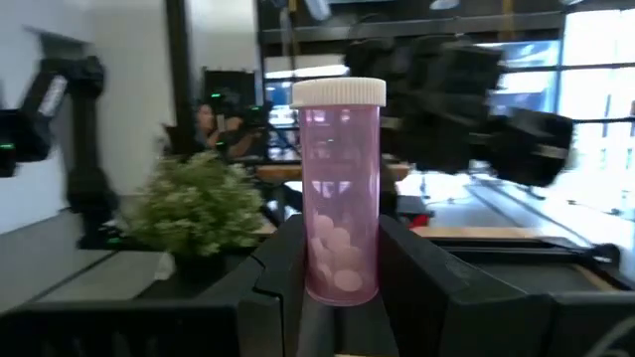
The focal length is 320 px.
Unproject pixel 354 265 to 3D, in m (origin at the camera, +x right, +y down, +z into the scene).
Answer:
(0.010, 0.024, 0.088)

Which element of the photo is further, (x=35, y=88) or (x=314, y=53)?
(x=314, y=53)

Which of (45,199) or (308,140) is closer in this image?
(308,140)

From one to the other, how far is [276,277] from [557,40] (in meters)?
4.555

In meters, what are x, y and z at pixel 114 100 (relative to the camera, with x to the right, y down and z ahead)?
(-2.277, -0.870, 3.594)

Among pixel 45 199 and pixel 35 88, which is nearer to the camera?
pixel 35 88

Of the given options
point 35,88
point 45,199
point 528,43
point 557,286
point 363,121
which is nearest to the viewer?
point 363,121

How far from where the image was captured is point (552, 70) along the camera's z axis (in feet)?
11.590

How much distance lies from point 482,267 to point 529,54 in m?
3.946

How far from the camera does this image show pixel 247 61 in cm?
371.0

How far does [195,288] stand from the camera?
0.487m

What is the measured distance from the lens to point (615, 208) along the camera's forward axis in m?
2.814

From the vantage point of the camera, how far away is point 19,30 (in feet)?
9.187

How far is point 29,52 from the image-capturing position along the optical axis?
288.4 centimetres

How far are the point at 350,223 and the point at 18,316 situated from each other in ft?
0.219

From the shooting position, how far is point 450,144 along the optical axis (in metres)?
0.269

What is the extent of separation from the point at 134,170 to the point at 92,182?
3496 millimetres

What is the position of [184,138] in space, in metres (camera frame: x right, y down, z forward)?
(-0.256, -0.077, 0.621)

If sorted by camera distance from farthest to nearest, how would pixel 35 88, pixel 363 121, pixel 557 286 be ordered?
pixel 35 88
pixel 557 286
pixel 363 121

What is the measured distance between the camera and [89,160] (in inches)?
26.26

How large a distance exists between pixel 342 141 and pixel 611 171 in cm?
421.3

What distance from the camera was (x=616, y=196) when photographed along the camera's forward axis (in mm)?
2872

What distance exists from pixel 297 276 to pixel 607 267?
2.173ft
